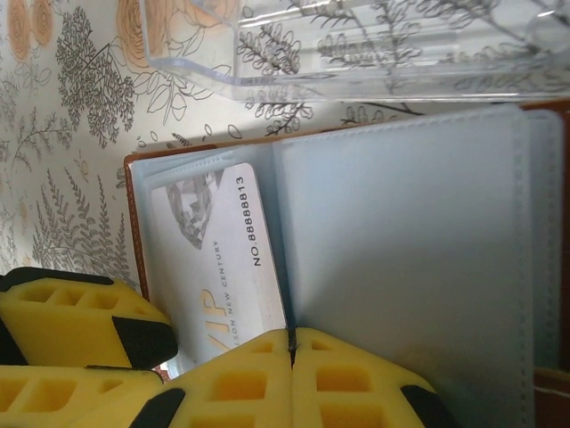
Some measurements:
**Question:** Work out how far the spot at [101, 333] is from the camera's viewpoint. A rough figure will do.
**Answer:** 128 mm

**Question:** What's the depth to the spot at [390, 290]? A rough figure will do.
**Answer:** 74 mm

**Question:** The spot at [169, 300] and the spot at [351, 387]: which of them is farther from the lens?
**Answer:** the spot at [169, 300]

**Question:** Depth estimate for the spot at [199, 134], please. A rough figure will do.
**Answer:** 125 mm

**Question:** please estimate depth for the spot at [2, 255]
A rough figure will do.
**Answer:** 329 mm

**Question:** Let me know the depth of the spot at [63, 204]. A rough figure will do.
**Answer:** 214 mm

